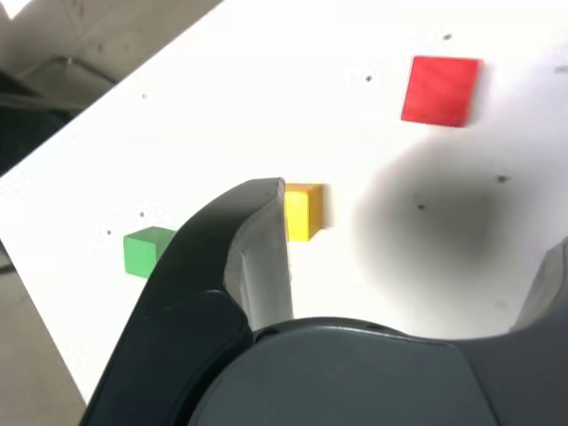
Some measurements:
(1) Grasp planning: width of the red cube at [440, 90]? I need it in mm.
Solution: 38 mm
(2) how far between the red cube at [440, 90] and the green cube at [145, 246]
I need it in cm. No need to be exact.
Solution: approx 28 cm
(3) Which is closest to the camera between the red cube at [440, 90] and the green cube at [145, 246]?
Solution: Should be the red cube.
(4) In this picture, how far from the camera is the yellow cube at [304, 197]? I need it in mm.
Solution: Around 264 mm.
